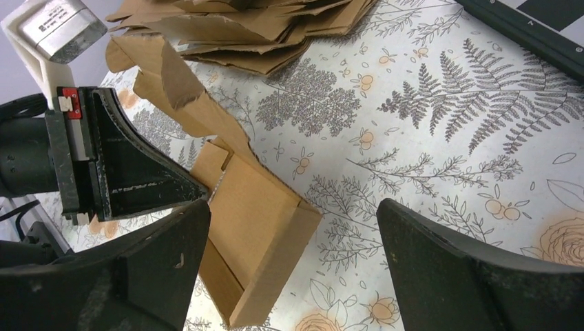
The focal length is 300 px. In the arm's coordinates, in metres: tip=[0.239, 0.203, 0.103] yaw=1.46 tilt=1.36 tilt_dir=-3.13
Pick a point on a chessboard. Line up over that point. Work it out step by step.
Chessboard: at (540, 23)
Spot straight below the gripper: (358, 241)
Gap right in the image ≈ 0.147 m
Gap up in the image ≈ 0.125 m
Image right, in the arm's axes = (cos(yaw), sin(yaw)) = (cos(1.46), sin(1.46)) = (0.111, 0.994)
Image up, in the arm's axes = (-sin(yaw), cos(yaw)) = (-0.994, 0.111)
Move = gap right · image right + gap up · image up = 0.147 · (0.111, 0.994) + 0.125 · (-0.994, 0.111) = (-0.108, 0.160) m
New position = tip + move = (0.239, 0.203) + (-0.108, 0.160) = (0.131, 0.363) m
Length of the move = √((-0.108)² + 0.160²) = 0.193 m
Lined up before the move (within 0.02 m)? 0.193 ≥ 0.02, so no
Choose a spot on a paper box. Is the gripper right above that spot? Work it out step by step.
Paper box: at (264, 221)
Spot straight below the gripper: (358, 241)
Gap right in the image ≈ -0.055 m
Gap up in the image ≈ 0.013 m
Image right, in the arm's axes = (cos(yaw), sin(yaw)) = (cos(1.46), sin(1.46)) = (0.111, 0.994)
Image up, in the arm's axes = (-sin(yaw), cos(yaw)) = (-0.994, 0.111)
Move = gap right · image right + gap up · image up = -0.055 · (0.111, 0.994) + 0.013 · (-0.994, 0.111) = (-0.019, -0.053) m
New position = tip + move = (0.239, 0.203) + (-0.019, -0.053) = (0.220, 0.150) m
Length of the move = √((-0.019)² + (-0.053)²) = 0.056 m
Lined up (within 0.02 m)? 0.056 ≥ 0.02, so no
